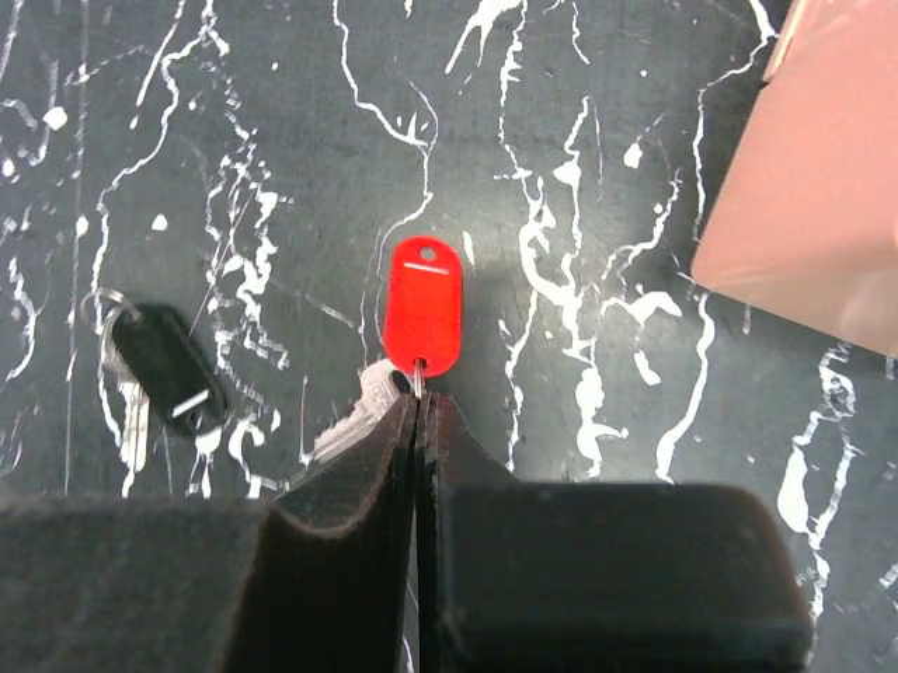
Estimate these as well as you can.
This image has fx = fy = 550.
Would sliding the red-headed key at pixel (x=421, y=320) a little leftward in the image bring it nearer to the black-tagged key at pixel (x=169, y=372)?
yes
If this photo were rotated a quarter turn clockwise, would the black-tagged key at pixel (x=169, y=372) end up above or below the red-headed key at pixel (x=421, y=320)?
above
